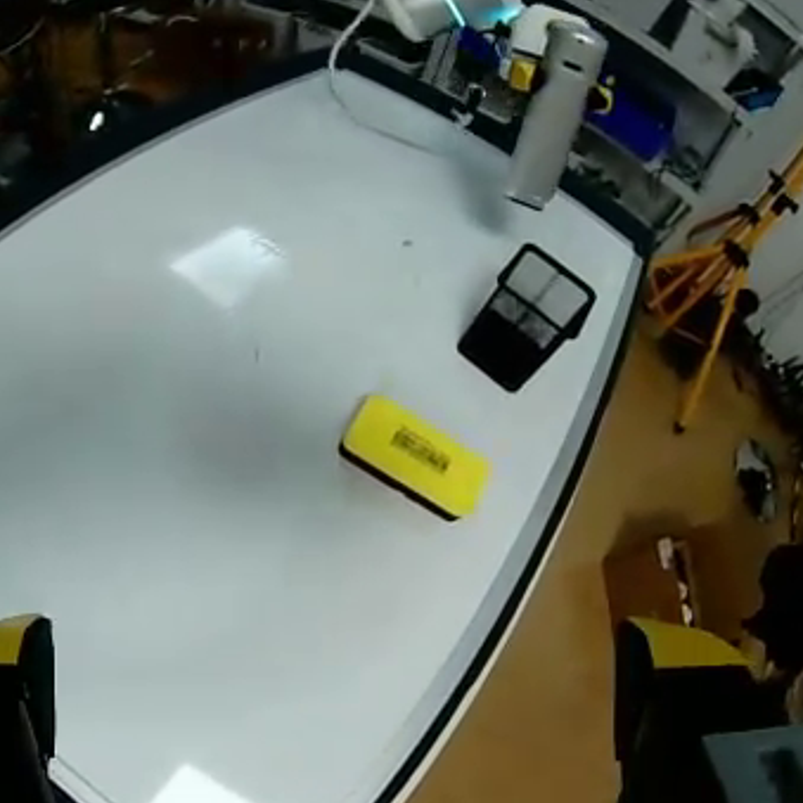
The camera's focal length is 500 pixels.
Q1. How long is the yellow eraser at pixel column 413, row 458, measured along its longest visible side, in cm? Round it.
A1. 11 centimeters.

